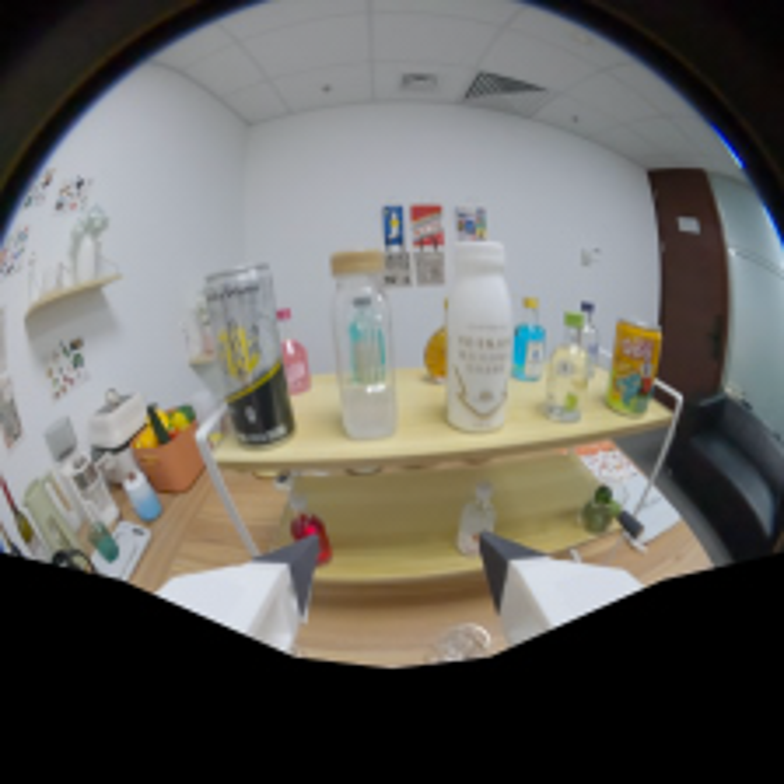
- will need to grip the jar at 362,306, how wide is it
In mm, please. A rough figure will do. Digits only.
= 38
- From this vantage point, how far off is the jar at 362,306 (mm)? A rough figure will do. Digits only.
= 206
